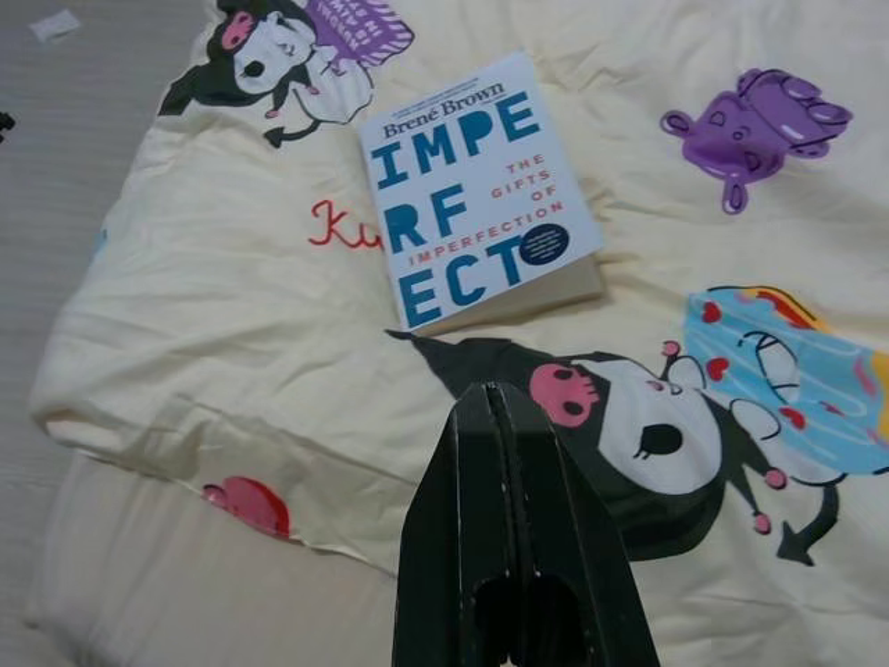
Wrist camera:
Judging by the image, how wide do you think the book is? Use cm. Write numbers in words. Fourteen centimetres
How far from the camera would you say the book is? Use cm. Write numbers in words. Forty centimetres
